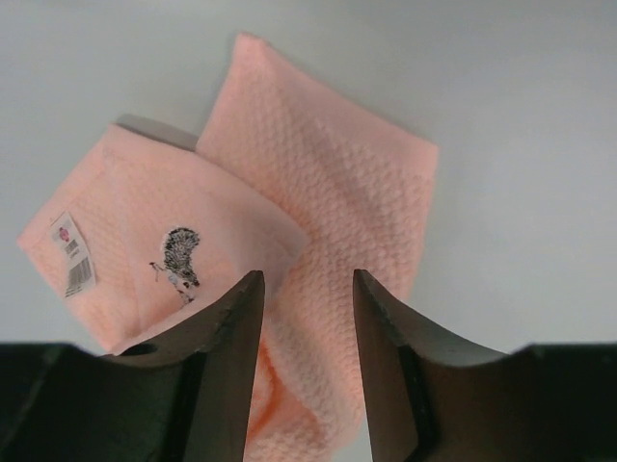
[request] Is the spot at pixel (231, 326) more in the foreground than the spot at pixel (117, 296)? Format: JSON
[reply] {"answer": true}
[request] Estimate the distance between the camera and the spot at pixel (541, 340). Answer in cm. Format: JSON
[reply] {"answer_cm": 17.2}
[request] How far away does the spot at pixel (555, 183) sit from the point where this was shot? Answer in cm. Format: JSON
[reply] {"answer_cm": 14.6}
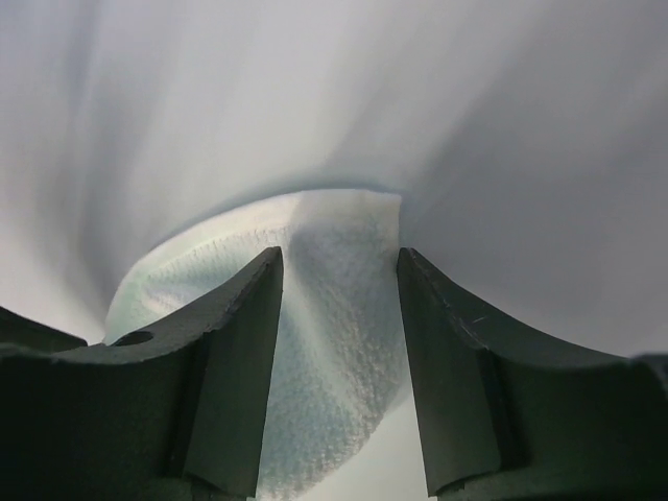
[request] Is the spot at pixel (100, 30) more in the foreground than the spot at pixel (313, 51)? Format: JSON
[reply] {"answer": false}
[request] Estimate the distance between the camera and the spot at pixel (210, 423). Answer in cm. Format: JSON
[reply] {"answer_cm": 7.5}
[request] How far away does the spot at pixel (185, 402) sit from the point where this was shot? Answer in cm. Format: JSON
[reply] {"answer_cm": 6.7}
